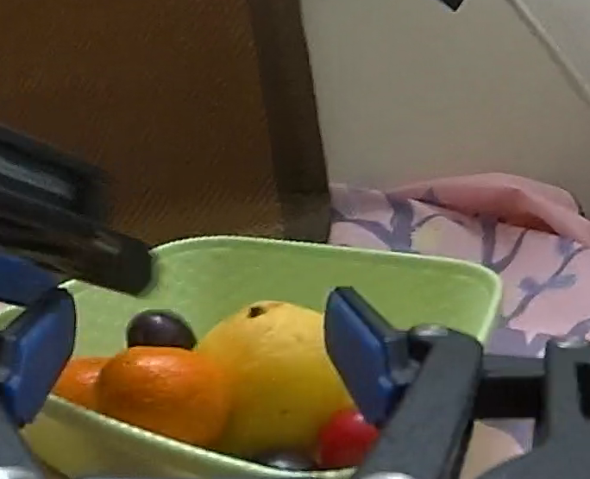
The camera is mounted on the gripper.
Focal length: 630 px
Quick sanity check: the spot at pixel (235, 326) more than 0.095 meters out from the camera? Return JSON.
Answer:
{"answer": true}
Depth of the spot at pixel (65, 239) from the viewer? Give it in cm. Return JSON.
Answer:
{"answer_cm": 15}
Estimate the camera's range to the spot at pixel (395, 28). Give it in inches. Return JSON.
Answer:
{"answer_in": 18}
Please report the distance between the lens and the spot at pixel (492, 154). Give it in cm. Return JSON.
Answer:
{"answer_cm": 49}
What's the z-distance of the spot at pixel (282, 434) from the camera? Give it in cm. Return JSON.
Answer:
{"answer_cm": 20}
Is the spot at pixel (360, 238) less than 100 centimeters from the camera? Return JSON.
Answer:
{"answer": true}
